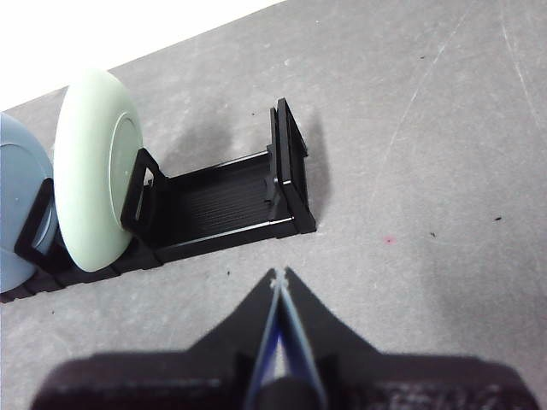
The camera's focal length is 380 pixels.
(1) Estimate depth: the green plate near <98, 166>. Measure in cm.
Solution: Somewhere near 31.7 cm.
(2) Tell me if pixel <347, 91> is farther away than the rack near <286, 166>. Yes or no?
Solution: Yes
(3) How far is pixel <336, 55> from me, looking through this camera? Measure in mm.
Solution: Somewhere near 544 mm.
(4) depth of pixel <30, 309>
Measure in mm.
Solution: About 453 mm.
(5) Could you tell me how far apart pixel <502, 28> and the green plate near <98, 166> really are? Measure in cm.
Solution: Around 46.9 cm, point to point.
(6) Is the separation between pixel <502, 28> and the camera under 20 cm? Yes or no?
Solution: No
